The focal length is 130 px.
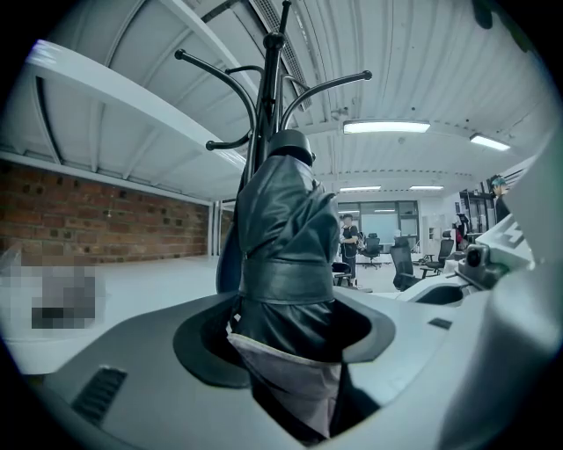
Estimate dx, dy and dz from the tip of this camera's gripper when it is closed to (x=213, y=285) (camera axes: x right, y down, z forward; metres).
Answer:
(-0.239, 0.151, 0.276)

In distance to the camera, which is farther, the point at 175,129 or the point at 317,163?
the point at 317,163

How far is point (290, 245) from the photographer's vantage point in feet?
0.24

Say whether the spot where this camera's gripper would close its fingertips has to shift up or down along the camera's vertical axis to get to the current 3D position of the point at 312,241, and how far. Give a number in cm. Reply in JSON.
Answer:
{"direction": "up", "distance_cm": 4.3}

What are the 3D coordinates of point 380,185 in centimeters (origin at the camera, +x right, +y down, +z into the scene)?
(308.3, -123.2, 358.9)

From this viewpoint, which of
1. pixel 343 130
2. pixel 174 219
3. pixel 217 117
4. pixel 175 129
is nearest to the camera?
pixel 175 129

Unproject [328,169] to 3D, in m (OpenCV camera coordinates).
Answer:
(1.199, -1.451, 3.283)

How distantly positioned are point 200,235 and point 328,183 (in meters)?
3.85

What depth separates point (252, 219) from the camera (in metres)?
0.09

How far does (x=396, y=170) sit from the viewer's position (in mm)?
2877

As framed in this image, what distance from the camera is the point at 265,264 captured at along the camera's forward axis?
0.239 feet

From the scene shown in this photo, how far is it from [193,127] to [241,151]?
2.894 feet

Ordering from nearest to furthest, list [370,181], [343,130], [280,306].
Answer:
[280,306] < [343,130] < [370,181]

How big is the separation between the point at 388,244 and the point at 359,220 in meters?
1.40

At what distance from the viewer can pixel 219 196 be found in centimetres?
80.4

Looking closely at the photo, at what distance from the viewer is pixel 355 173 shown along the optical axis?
330.9 centimetres

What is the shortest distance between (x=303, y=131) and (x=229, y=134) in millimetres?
1457

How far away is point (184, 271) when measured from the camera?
1.581 ft

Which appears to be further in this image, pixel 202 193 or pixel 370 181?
pixel 370 181

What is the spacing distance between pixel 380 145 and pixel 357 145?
480 millimetres

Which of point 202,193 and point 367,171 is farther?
point 367,171

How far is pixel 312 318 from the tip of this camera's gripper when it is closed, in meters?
0.04

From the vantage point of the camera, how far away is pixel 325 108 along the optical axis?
1.45 meters

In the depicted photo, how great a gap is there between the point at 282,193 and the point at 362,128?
6.247 feet

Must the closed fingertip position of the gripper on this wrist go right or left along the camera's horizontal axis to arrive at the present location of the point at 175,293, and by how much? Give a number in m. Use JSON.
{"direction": "left", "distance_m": 0.305}

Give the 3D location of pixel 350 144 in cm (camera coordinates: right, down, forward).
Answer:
(130.8, -154.6, 220.5)

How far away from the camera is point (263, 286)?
0.229 feet
